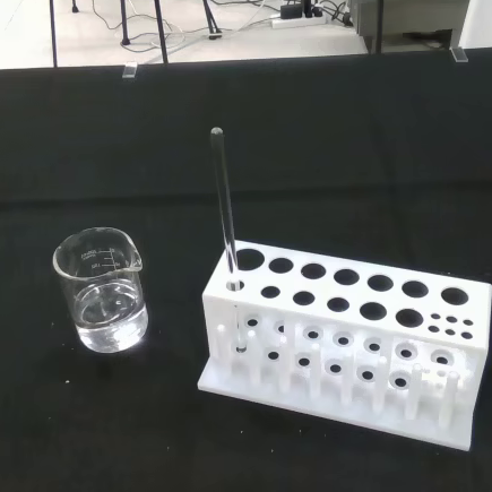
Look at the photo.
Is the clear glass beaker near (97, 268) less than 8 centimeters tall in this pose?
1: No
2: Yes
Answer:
1
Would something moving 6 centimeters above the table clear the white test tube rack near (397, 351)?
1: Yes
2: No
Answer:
2
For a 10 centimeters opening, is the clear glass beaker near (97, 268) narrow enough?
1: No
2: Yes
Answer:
2
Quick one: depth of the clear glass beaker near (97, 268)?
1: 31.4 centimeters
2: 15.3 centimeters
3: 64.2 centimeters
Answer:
3
